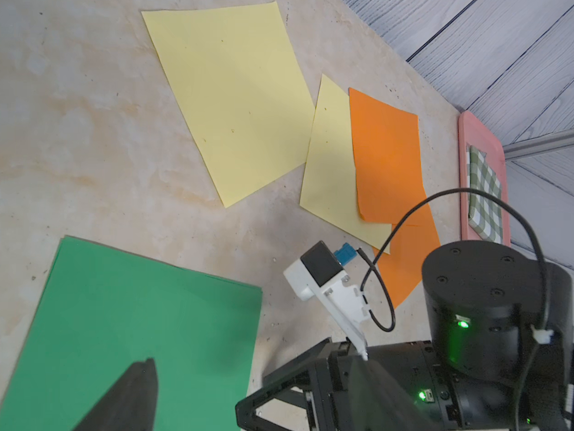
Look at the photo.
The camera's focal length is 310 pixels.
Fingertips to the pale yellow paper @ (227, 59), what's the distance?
31.0 centimeters
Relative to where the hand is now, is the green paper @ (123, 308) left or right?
left
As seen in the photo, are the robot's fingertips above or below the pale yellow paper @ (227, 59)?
below
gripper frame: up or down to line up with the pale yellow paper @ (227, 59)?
up
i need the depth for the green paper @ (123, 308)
24.3 centimeters
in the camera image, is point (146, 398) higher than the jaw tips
no
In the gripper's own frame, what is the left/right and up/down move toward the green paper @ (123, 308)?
left 9.6 centimeters, down 9.7 centimeters
